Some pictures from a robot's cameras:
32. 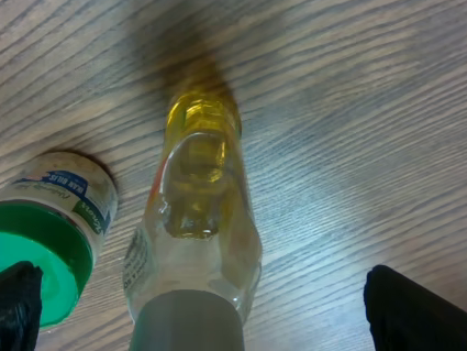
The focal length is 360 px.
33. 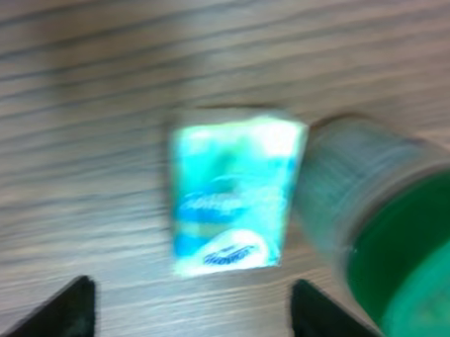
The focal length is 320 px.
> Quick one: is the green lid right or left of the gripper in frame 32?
Left
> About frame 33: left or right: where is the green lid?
Right
